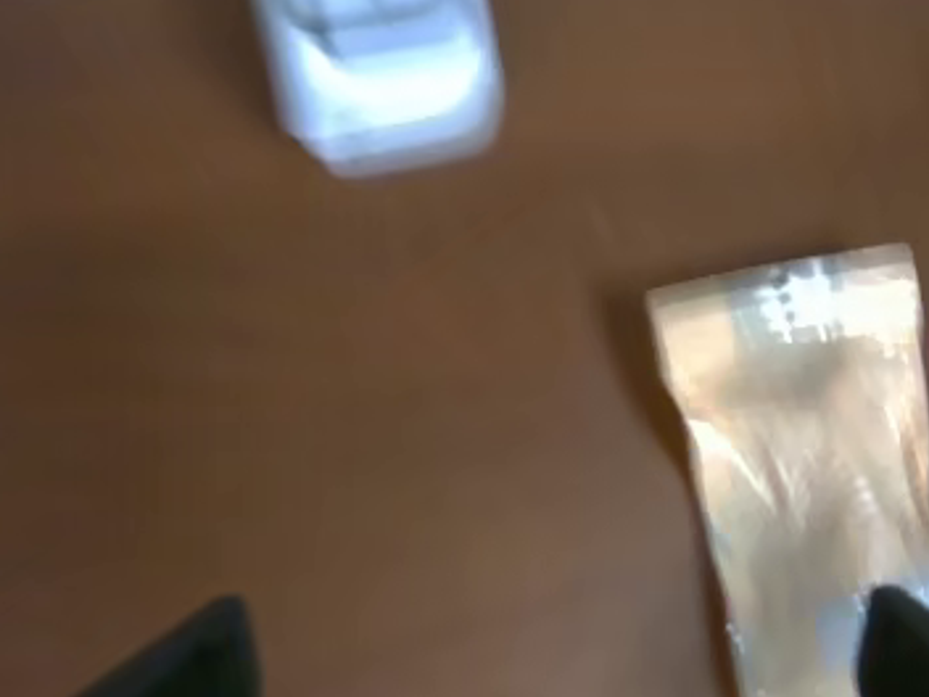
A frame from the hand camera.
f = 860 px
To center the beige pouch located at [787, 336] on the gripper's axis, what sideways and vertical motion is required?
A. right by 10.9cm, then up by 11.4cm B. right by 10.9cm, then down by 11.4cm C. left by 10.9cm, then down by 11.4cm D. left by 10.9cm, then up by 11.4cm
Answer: B
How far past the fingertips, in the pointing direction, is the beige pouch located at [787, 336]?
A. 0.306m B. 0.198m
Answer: A
